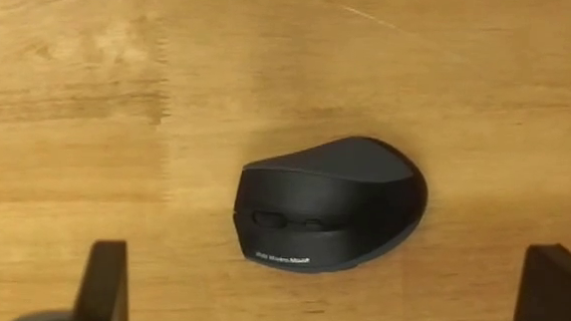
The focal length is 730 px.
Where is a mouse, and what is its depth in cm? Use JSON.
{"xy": [331, 198], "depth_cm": 37.6}
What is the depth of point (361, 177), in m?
0.376
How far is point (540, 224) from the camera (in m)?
0.406
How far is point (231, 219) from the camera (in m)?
0.414
